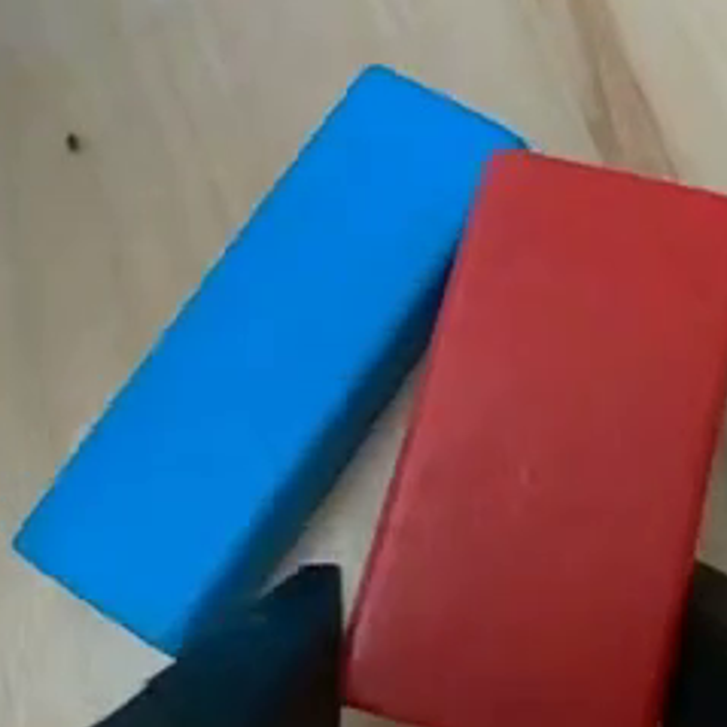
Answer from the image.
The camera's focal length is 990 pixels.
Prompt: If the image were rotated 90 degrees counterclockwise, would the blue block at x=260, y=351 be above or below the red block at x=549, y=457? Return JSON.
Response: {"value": "below"}

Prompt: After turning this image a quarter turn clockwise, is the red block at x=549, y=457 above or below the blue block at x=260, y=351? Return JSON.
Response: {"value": "below"}

